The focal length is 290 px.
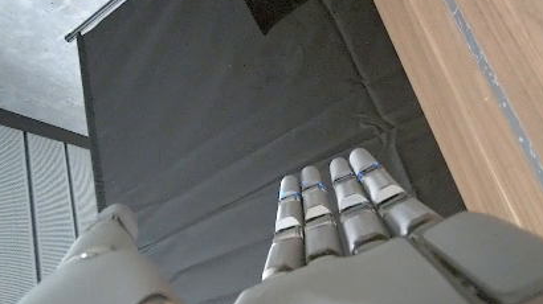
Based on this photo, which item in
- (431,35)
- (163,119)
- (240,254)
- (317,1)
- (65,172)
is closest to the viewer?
(431,35)

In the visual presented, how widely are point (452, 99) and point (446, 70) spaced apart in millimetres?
42

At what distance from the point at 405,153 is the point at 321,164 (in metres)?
0.168

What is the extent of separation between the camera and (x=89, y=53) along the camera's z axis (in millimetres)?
1037

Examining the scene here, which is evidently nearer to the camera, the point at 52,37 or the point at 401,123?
the point at 401,123

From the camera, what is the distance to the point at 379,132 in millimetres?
601

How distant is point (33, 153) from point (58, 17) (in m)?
0.678

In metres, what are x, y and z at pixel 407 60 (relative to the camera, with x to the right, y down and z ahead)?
(0.264, -0.161, 0.583)

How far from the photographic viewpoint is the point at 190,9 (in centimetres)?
90.0

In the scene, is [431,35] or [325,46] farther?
[325,46]

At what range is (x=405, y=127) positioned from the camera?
58.4cm

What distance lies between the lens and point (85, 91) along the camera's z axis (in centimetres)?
99.2

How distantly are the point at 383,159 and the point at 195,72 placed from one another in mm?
538

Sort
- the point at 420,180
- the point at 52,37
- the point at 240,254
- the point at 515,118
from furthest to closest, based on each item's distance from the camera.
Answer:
the point at 52,37 > the point at 240,254 > the point at 420,180 > the point at 515,118

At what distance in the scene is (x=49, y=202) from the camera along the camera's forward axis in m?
1.436

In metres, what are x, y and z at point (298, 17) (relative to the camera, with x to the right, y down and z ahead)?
(0.067, -0.296, 0.747)

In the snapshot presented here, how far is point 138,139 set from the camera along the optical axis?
33.38 inches

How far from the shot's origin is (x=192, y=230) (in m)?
0.709

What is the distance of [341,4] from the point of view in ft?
2.339

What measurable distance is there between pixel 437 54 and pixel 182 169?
0.600 meters

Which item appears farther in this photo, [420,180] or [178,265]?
[178,265]

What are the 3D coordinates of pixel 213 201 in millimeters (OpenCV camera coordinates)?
(-138, 112, 707)

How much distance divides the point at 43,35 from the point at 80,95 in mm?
365
